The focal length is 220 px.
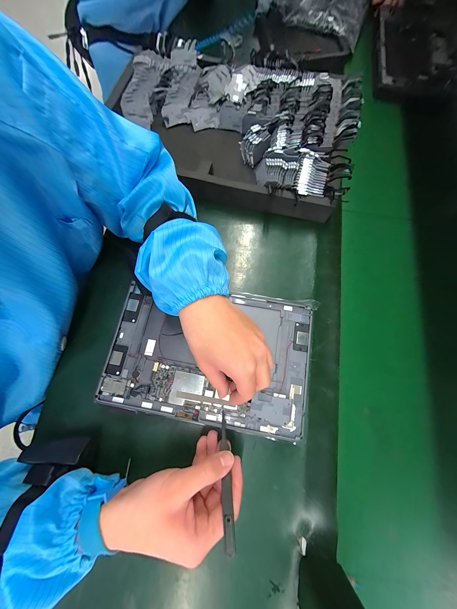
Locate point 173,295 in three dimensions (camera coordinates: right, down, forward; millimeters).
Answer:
(-51, -8, 204)

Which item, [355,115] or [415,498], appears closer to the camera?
[415,498]

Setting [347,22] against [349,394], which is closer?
[349,394]

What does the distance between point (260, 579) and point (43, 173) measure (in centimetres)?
47.8

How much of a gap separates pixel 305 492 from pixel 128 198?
1.339 feet

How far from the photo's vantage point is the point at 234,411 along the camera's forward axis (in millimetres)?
262

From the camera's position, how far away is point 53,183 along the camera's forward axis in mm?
212

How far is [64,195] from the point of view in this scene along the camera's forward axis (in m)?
0.22

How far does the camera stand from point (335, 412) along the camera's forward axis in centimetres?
28.4

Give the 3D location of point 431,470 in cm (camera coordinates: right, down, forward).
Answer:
(28.5, 23.3, 30.1)

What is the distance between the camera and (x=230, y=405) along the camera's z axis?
264mm

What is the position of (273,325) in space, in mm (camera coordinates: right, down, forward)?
(62, 29, 293)

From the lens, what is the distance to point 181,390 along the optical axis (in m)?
0.27

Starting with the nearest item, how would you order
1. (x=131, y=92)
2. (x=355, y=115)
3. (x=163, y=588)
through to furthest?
1. (x=163, y=588)
2. (x=355, y=115)
3. (x=131, y=92)

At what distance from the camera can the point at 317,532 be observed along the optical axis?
0.25m

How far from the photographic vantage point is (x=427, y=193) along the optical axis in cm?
50.3

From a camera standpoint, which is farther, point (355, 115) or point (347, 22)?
point (347, 22)

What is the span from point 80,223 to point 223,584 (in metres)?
0.44

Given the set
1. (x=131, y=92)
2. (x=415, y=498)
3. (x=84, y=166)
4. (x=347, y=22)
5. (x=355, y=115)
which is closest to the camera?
(x=84, y=166)

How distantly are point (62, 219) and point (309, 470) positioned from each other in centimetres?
41.9

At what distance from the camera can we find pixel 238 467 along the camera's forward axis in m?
0.22

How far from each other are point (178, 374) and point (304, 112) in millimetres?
463

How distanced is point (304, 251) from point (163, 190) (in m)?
0.23
